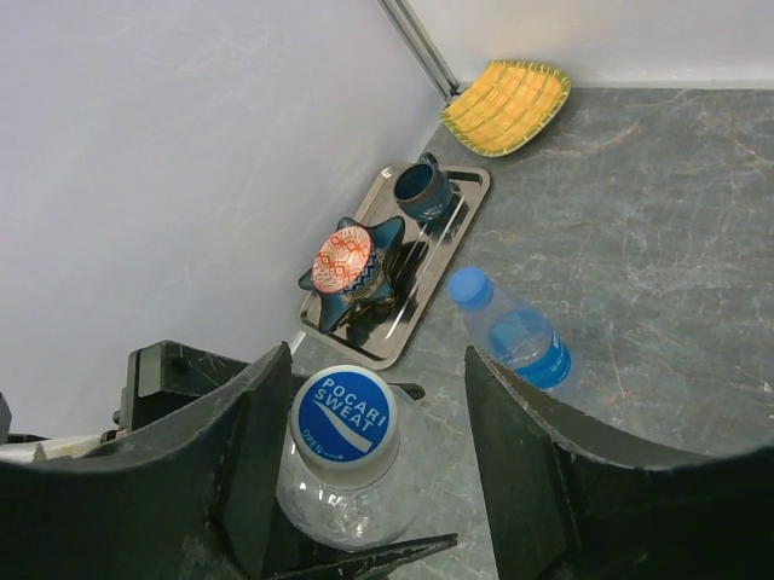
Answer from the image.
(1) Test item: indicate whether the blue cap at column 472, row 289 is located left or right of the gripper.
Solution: right
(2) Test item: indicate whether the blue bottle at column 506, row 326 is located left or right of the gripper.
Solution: right
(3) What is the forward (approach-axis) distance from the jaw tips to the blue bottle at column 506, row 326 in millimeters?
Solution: ~156 millimeters
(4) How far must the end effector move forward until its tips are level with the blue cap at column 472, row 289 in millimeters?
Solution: ~161 millimeters
